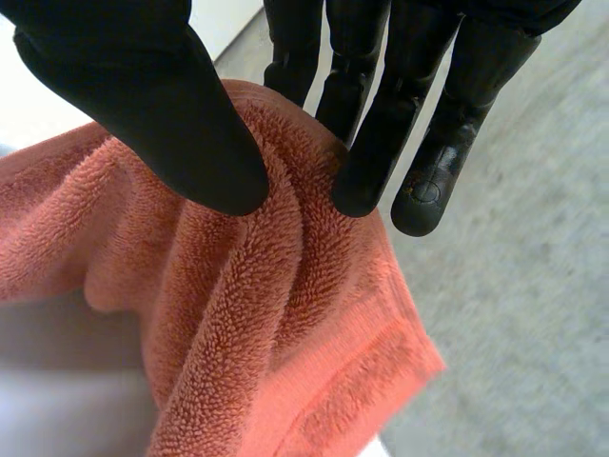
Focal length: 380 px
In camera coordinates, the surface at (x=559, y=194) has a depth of 56.6 cm.
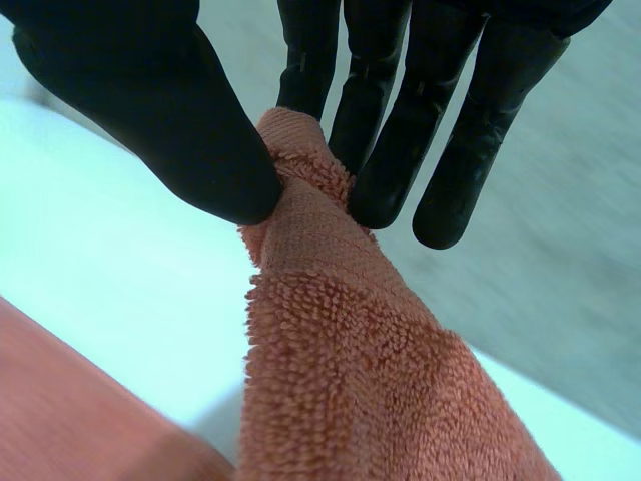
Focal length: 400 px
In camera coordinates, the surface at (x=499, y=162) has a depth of 48.1 cm.
